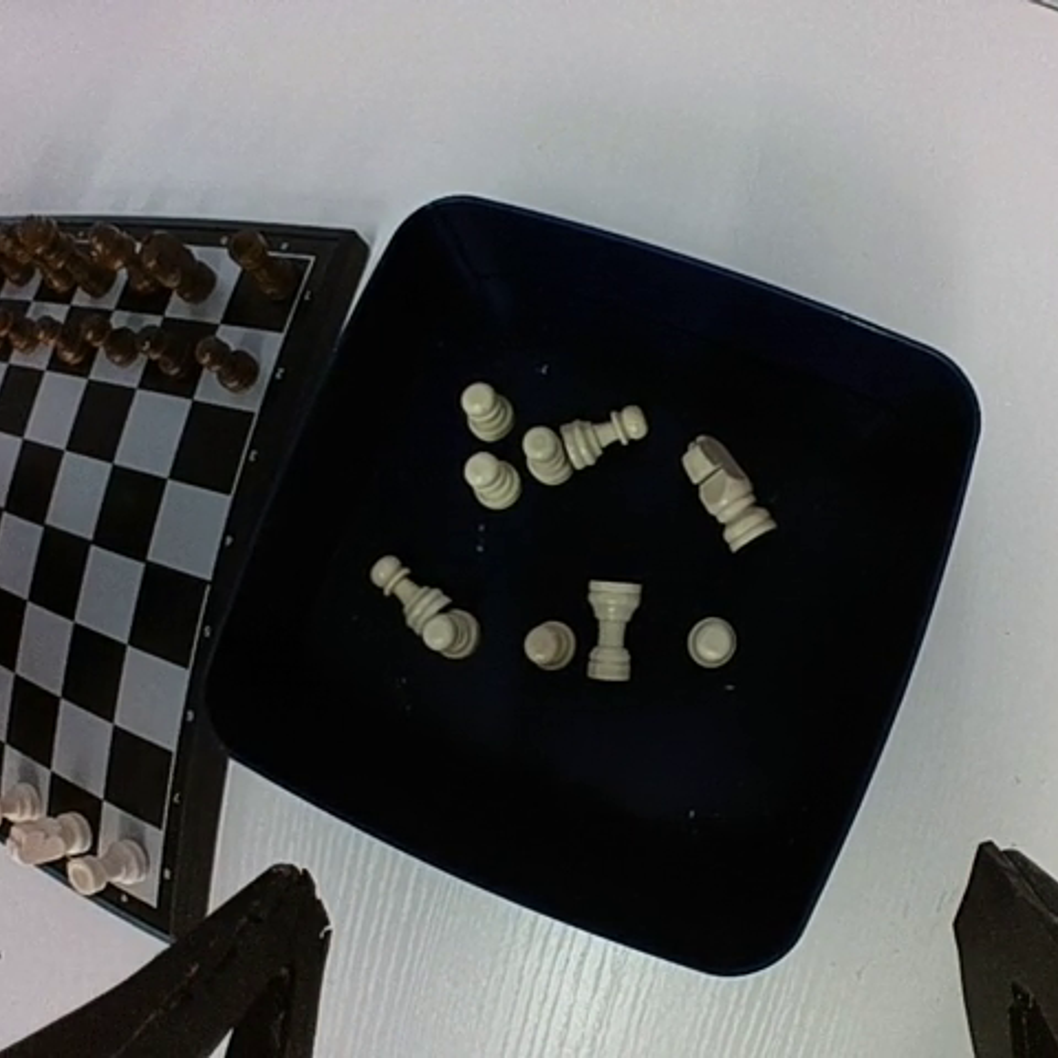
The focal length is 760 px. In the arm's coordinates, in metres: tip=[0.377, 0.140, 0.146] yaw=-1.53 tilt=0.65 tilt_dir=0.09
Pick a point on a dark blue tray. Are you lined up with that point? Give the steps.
Dark blue tray: pixel (668, 810)
Where the gripper would land if lowered vertically: (660, 773)
Gap right in the picture ≈ 0.003 m
Gap up in the picture ≈ -0.012 m
Picture right, in the arm's axes = (cos(yaw), sin(yaw)) = (cos(-1.53), sin(-1.53)) = (0.041, -0.999)
Picture up, in the arm's axes = (-sin(yaw), cos(yaw)) = (0.999, 0.041)
Move = gap right × picture right + gap up × picture up = 0.003 × (0.041, -0.999) + (-0.012) × (0.999, 0.041) = (-0.012, -0.003) m
Goal = tip + move = (0.377, 0.140) + (-0.012, -0.003) = (0.365, 0.137) m
Distance to move = √((-0.012)² + (-0.003)²) = 0.012 m
Lined up (within 0.02 m)? 0.012 < 0.02, so yes
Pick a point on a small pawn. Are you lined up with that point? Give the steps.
Small pawn: pixel (492, 474)
Where the gripper would land if lowered vertically: (660, 773)
Gap right in the picture ≈ -0.050 m
Gap up in the picture ≈ 0.094 m
Picture right, in the arm's axes = (cos(yaw), sin(yaw)) = (cos(-1.53), sin(-1.53)) = (0.041, -0.999)
Picture up, in the arm's axes = (-sin(yaw), cos(yaw)) = (0.999, 0.041)
Move = gap right × picture right + gap up × picture up = -0.050 × (0.041, -0.999) + 0.094 × (0.999, 0.041) = (0.092, 0.054) m
Goal = tip + move = (0.377, 0.140) + (0.092, 0.054) = (0.469, 0.194) m
Distance to move = √(0.092² + 0.054²) = 0.107 m
Lined up (within 0.02 m)? 0.107 ≥ 0.02, so no
